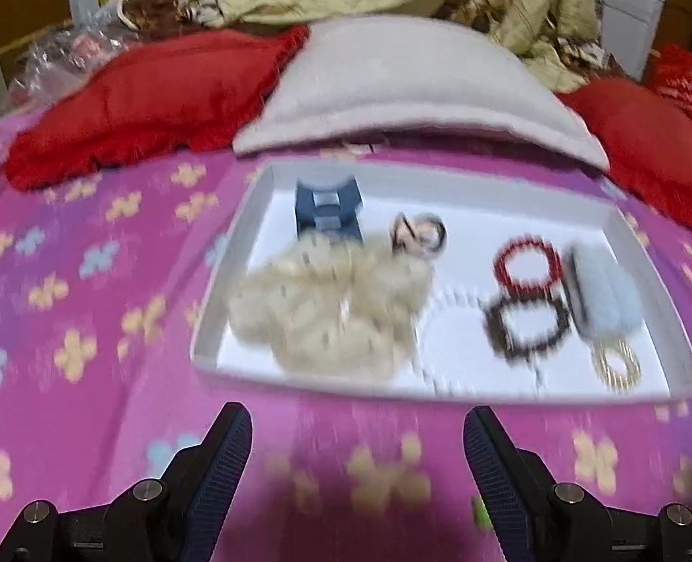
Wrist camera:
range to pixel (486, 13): 77.4 cm
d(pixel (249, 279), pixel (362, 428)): 11.2 cm
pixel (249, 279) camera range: 24.5 cm
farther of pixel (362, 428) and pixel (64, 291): Pixel (64, 291)
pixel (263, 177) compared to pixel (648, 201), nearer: Pixel (263, 177)
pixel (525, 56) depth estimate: 86.0 cm
